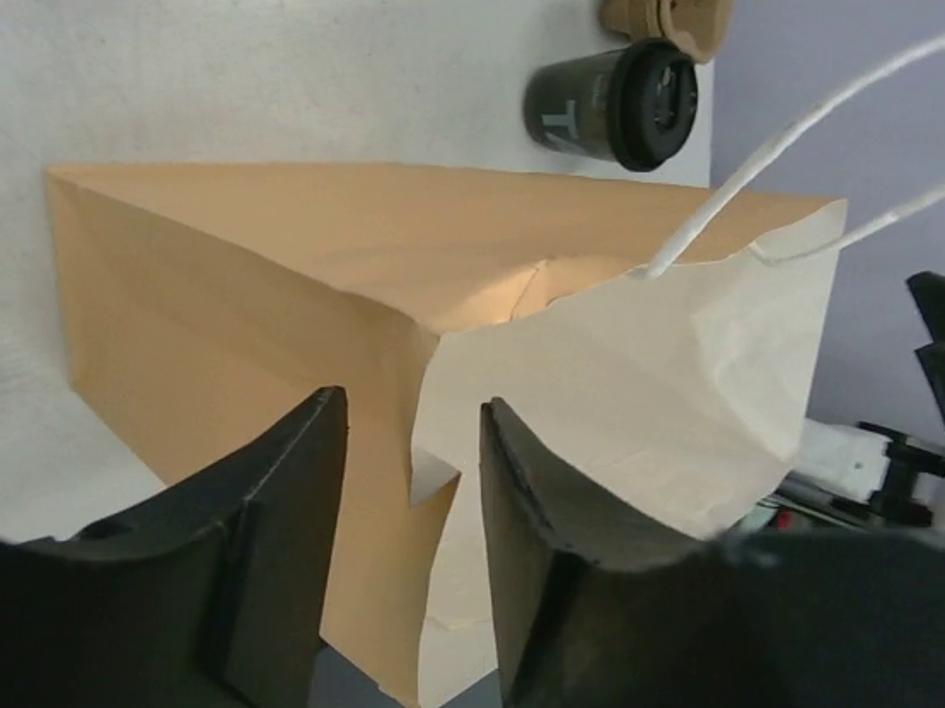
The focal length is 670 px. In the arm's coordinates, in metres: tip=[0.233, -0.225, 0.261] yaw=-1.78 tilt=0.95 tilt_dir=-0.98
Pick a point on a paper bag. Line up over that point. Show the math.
Paper bag: at (229, 289)
Spot straight below the gripper: (410, 407)
Error right in the image ≈ -0.009 m
Error up in the image ≈ 0.018 m
Image right, in the arm's axes = (cos(yaw), sin(yaw)) = (cos(-1.78), sin(-1.78)) = (-0.208, -0.978)
Image up, in the arm's axes = (-sin(yaw), cos(yaw)) = (0.978, -0.208)
Move = error right × image right + error up × image up = -0.009 × (-0.208, -0.978) + 0.018 × (0.978, -0.208) = (0.019, 0.005) m
New position = tip + move = (0.233, -0.225) + (0.019, 0.005) = (0.252, -0.220) m
Distance to move = √(0.019² + 0.005²) = 0.01965 m
Lined up before the move (within 0.02 m)? 0.01965 < 0.02, so yes
